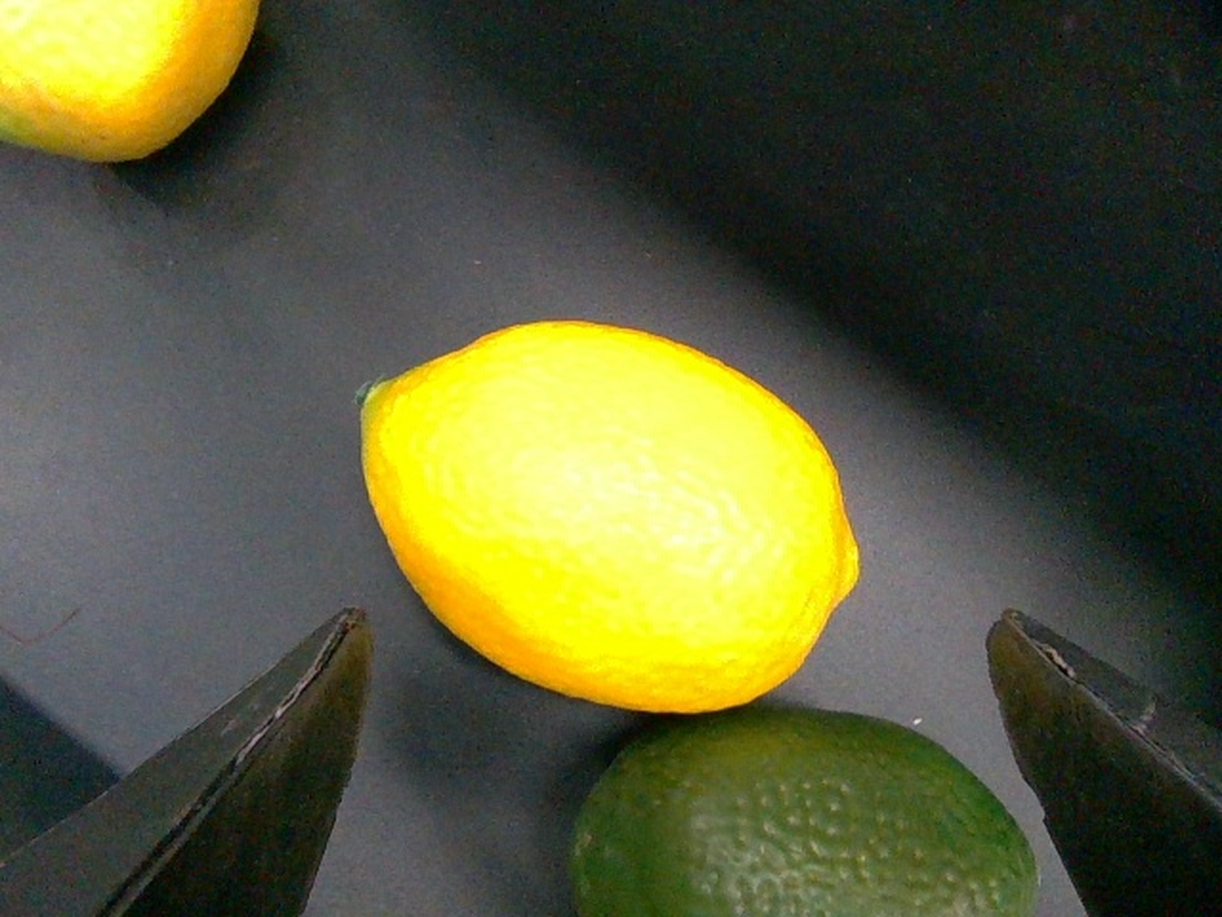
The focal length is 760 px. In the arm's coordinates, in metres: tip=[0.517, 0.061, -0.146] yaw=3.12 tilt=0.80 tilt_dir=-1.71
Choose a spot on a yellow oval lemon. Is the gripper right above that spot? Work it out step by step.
Yellow oval lemon: at (606, 512)
Going straight down, the gripper lands at: (646, 644)
Gap right in the picture ≈ -0.007 m
Gap up in the picture ≈ 0.019 m
Picture right, in the arm's axes = (cos(yaw), sin(yaw)) = (cos(3.12), sin(3.12)) = (-1.000, 0.022)
Picture up, in the arm's axes = (-sin(yaw), cos(yaw)) = (-0.022, -1.000)
Move = gap right × picture right + gap up × picture up = -0.007 × (-1.000, 0.022) + 0.019 × (-0.022, -1.000) = (0.007, -0.019) m
New position = tip + move = (0.517, 0.061) + (0.007, -0.019) = (0.524, 0.042) m
Distance to move = √(0.007² + (-0.019)²) = 0.02025 m
Lined up (within 0.02 m)? 0.02025 ≥ 0.02, so no
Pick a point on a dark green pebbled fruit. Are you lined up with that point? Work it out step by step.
Dark green pebbled fruit: at (802, 826)
Going straight down, the gripper lands at: (646, 644)
Gap right in the picture ≈ 0.027 m
Gap up in the picture ≈ -0.027 m
Picture right, in the arm's axes = (cos(yaw), sin(yaw)) = (cos(3.12), sin(3.12)) = (-1.000, 0.022)
Picture up, in the arm's axes = (-sin(yaw), cos(yaw)) = (-0.022, -1.000)
Move = gap right × picture right + gap up × picture up = 0.027 × (-1.000, 0.022) + (-0.027) × (-0.022, -1.000) = (-0.026, 0.028) m
New position = tip + move = (0.517, 0.061) + (-0.026, 0.028) = (0.491, 0.089) m
Distance to move = √((-0.026)² + 0.028²) = 0.038 m
Lined up (within 0.02 m)? 0.038 ≥ 0.02, so no
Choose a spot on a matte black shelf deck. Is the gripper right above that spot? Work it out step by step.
Matte black shelf deck: at (193, 381)
Going straight down, the gripper lands at: (646, 644)
Gap right in the picture ≈ -0.096 m
Gap up in the picture ≈ 0.059 m
Picture right, in the arm's axes = (cos(yaw), sin(yaw)) = (cos(3.12), sin(3.12)) = (-1.000, 0.022)
Picture up, in the arm's axes = (-sin(yaw), cos(yaw)) = (-0.022, -1.000)
Move = gap right × picture right + gap up × picture up = -0.096 × (-1.000, 0.022) + 0.059 × (-0.022, -1.000) = (0.095, -0.061) m
New position = tip + move = (0.517, 0.061) + (0.095, -0.061) = (0.612, 0.000) m
Distance to move = √(0.095² + (-0.061)²) = 0.113 m
Lined up (within 0.02 m)? 0.113 ≥ 0.02, so no
